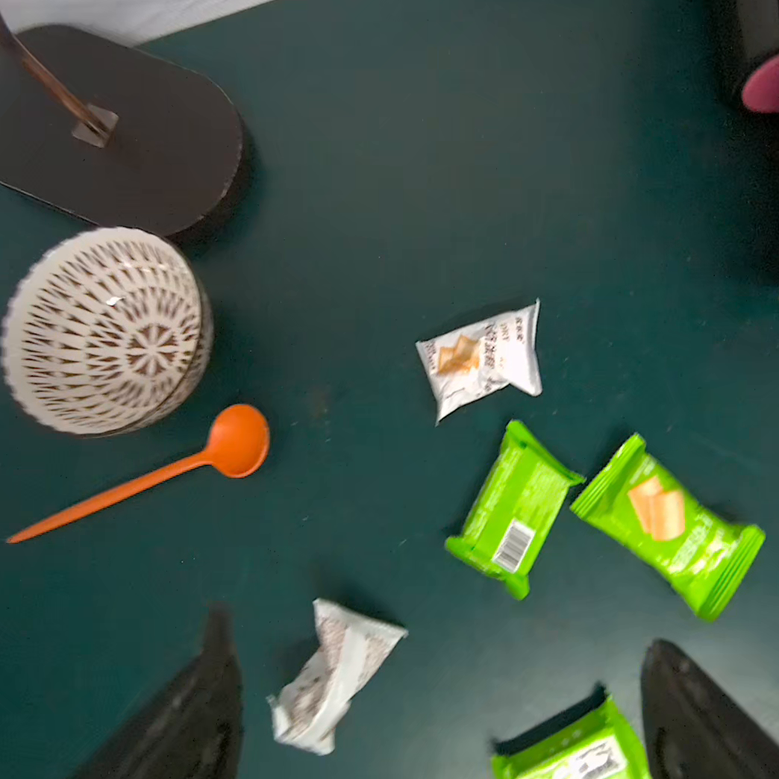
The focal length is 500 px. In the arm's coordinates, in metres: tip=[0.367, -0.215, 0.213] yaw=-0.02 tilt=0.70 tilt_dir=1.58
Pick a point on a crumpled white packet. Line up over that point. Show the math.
Crumpled white packet: at (333, 679)
Spot straight below the gripper: (451, 558)
Error right in the image ≈ -0.060 m
Error up in the image ≈ -0.051 m
Image right, in the arm's axes = (cos(yaw), sin(yaw)) = (cos(-0.02), sin(-0.02)) = (1.000, -0.020)
Image up, in the arm's axes = (-sin(yaw), cos(yaw)) = (0.020, 1.000)
Move = error right × image right + error up × image up = -0.060 × (1.000, -0.020) + (-0.051) × (0.020, 1.000) = (-0.061, -0.050) m
New position = tip + move = (0.367, -0.215) + (-0.061, -0.050) = (0.306, -0.265) m
Length of the move = √((-0.061)² + (-0.050)²) = 0.079 m
Already lined up (within 0.02 m)? 0.079 ≥ 0.02, so no
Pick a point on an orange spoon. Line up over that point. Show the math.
Orange spoon: at (169, 474)
Spot straight below the gripper: (451, 558)
Error right in the image ≈ -0.171 m
Error up in the image ≈ 0.047 m
Image right, in the arm's axes = (cos(yaw), sin(yaw)) = (cos(-0.02), sin(-0.02)) = (1.000, -0.020)
Image up, in the arm's axes = (-sin(yaw), cos(yaw)) = (0.020, 1.000)
Move = error right × image right + error up × image up = -0.171 × (1.000, -0.020) + 0.047 × (0.020, 1.000) = (-0.170, 0.050) m
New position = tip + move = (0.367, -0.215) + (-0.170, 0.050) = (0.197, -0.165) m
Length of the move = √((-0.170)² + 0.050²) = 0.177 m
Already lined up (within 0.02 m)? 0.177 ≥ 0.02, so no
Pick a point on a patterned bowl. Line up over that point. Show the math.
Patterned bowl: at (105, 328)
Spot straight below the gripper: (451, 558)
Error right in the image ≈ -0.207 m
Error up in the image ≈ 0.126 m
Image right, in the arm's axes = (cos(yaw), sin(yaw)) = (cos(-0.02), sin(-0.02)) = (1.000, -0.020)
Image up, in the arm's axes = (-sin(yaw), cos(yaw)) = (0.020, 1.000)
Move = error right × image right + error up × image up = -0.207 × (1.000, -0.020) + 0.126 × (0.020, 1.000) = (-0.204, 0.130) m
New position = tip + move = (0.367, -0.215) + (-0.204, 0.130) = (0.163, -0.085) m
Length of the move = √((-0.204)² + 0.130²) = 0.242 m
Already lined up (within 0.02 m)? 0.242 ≥ 0.02, so no
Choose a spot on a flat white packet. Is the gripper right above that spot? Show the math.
Flat white packet: at (482, 358)
Spot straight below the gripper: (451, 558)
Error right in the image ≈ 0.019 m
Error up in the image ≈ 0.108 m
Image right, in the arm's axes = (cos(yaw), sin(yaw)) = (cos(-0.02), sin(-0.02)) = (1.000, -0.020)
Image up, in the arm's axes = (-sin(yaw), cos(yaw)) = (0.020, 1.000)
Move = error right × image right + error up × image up = 0.019 × (1.000, -0.020) + 0.108 × (0.020, 1.000) = (0.021, 0.108) m
New position = tip + move = (0.367, -0.215) + (0.021, 0.108) = (0.388, -0.107) m
Length of the move = √(0.021² + 0.108²) = 0.110 m
Lined up (within 0.02 m)? 0.110 ≥ 0.02, so no
